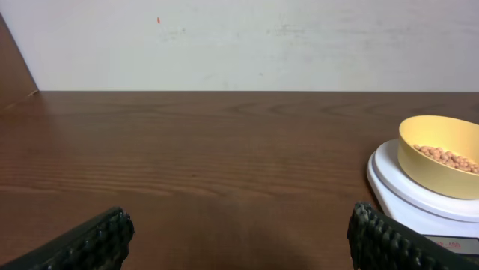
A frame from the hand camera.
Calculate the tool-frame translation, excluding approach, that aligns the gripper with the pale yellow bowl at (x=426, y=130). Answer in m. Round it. 0.25 to the right, 0.07 down
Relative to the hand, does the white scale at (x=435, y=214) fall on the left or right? right
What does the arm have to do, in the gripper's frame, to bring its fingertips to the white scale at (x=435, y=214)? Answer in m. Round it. 0.21 to the right, 0.12 down, 0.13 forward
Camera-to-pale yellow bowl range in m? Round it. 0.33
